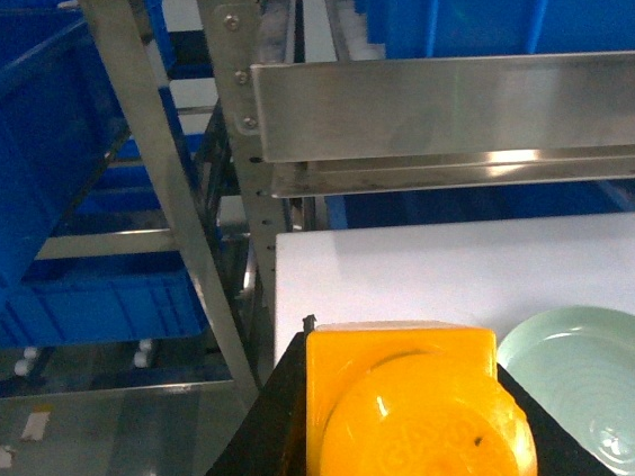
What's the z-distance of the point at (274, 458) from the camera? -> 0.064 m
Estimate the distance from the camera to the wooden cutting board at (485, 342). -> I can't see the wooden cutting board here.
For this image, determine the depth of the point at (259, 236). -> 0.587 m
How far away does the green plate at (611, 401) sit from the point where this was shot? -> 0.305 m
